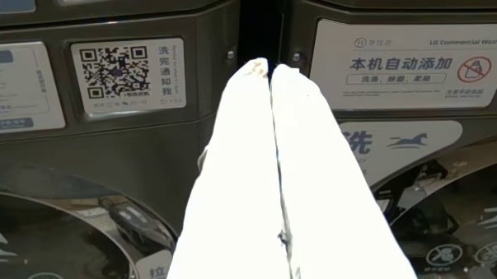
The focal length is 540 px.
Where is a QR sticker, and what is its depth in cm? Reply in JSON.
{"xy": [128, 75], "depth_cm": 51.7}
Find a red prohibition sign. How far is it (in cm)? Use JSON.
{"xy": [475, 71], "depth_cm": 54.0}
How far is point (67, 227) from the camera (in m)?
0.693
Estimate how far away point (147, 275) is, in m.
0.773
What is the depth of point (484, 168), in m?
0.678
